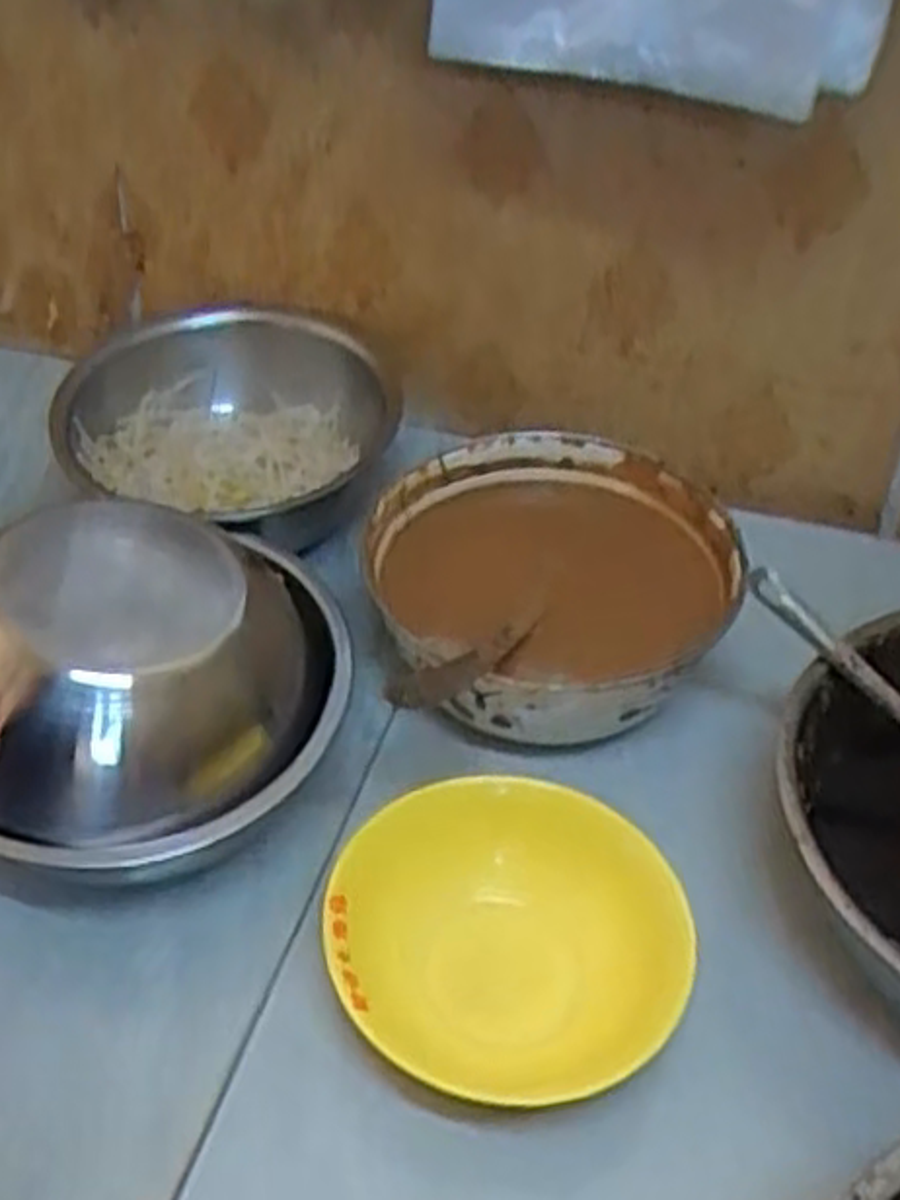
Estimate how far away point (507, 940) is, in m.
0.552
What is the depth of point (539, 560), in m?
0.681
